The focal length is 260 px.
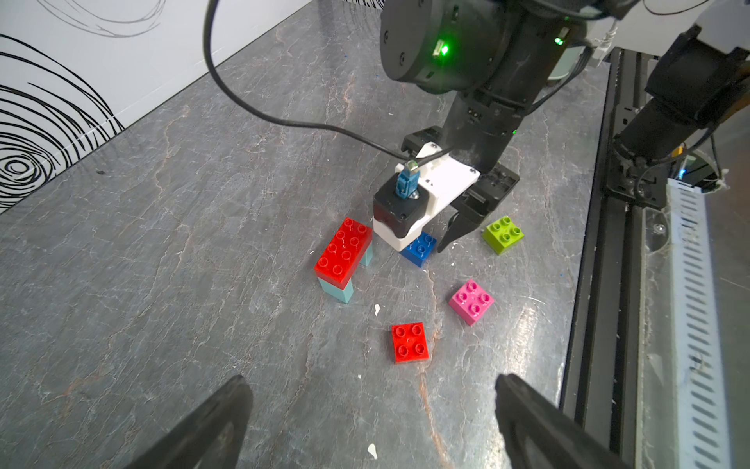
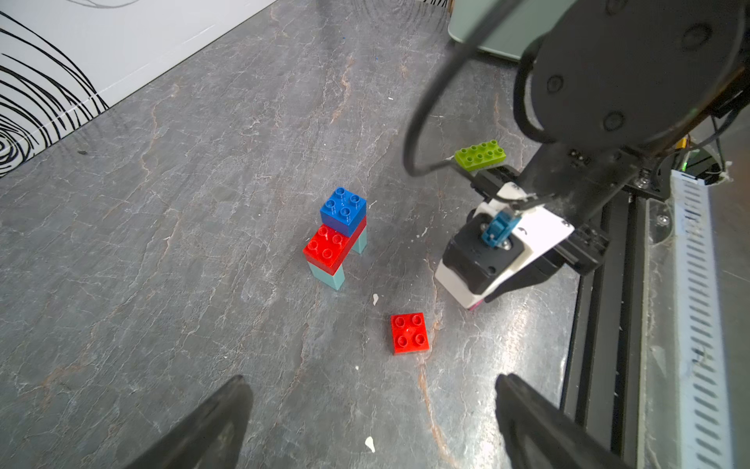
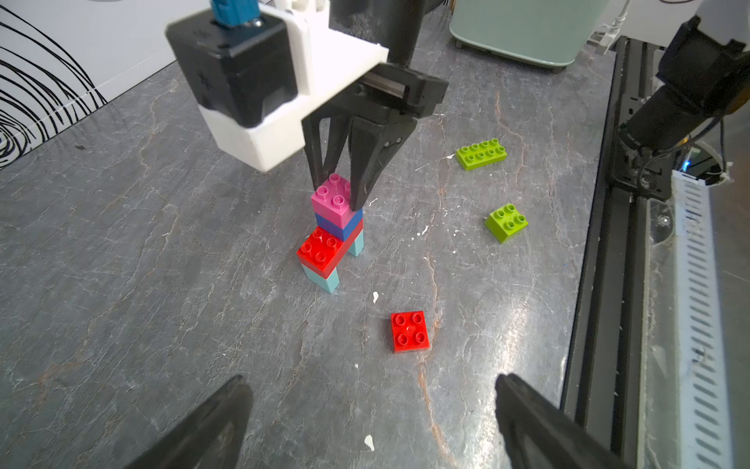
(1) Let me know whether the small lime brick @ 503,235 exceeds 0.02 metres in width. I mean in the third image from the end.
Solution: Yep.
